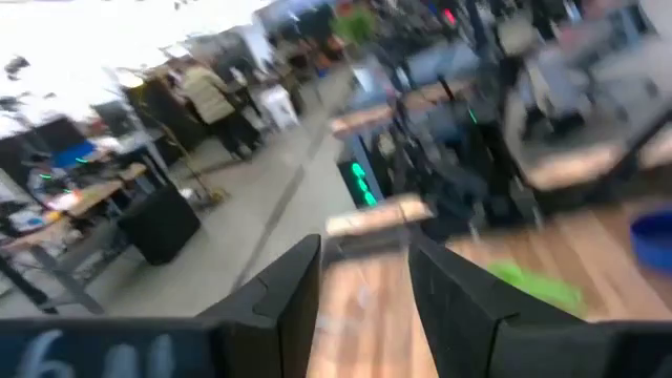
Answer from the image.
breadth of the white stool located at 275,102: 422 mm
